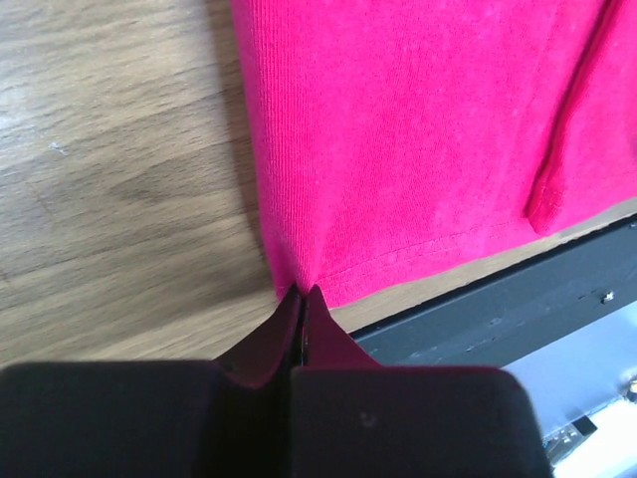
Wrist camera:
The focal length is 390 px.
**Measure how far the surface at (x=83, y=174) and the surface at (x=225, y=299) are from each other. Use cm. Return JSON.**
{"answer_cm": 6.6}

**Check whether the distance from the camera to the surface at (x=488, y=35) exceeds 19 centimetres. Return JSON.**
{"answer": false}

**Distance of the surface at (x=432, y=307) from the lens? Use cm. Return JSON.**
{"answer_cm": 21.7}

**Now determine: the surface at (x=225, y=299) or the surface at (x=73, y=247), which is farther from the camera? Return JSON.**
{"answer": "surface at (x=225, y=299)"}

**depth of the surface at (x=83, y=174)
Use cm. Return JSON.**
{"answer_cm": 9.7}

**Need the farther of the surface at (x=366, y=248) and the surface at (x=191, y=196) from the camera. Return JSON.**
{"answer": "surface at (x=366, y=248)"}

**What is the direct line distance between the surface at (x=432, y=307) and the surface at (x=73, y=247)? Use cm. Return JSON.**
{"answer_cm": 17.4}

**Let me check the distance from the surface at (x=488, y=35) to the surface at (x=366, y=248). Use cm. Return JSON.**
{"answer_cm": 8.2}

